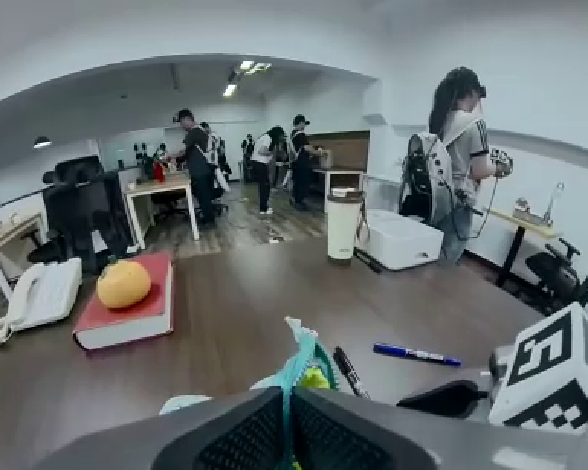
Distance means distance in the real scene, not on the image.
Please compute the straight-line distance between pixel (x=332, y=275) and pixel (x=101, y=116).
about 21.2 ft
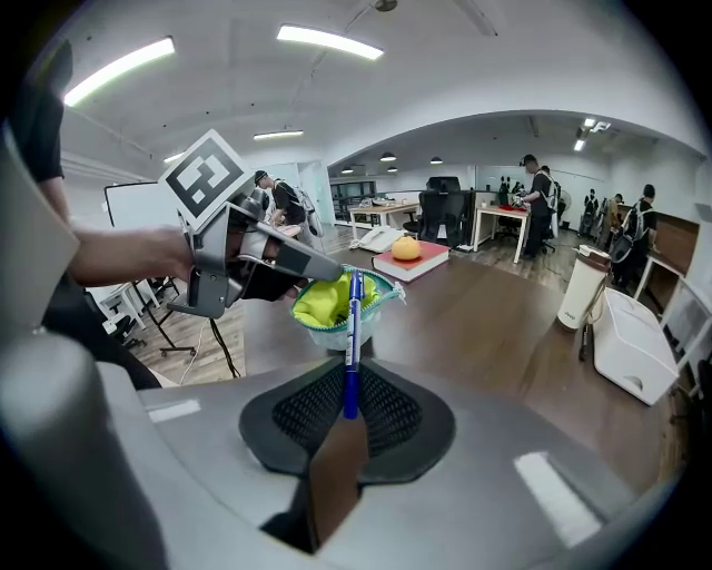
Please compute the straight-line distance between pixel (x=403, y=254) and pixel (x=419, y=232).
about 5.4 ft
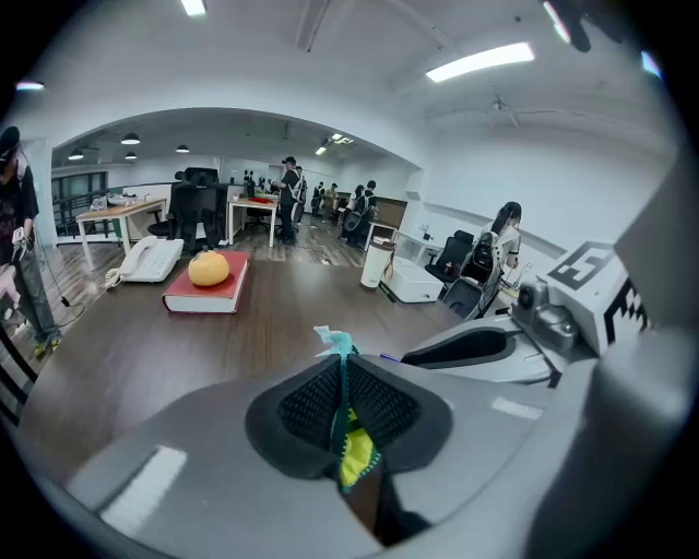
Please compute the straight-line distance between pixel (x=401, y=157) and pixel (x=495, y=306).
about 9.6 ft
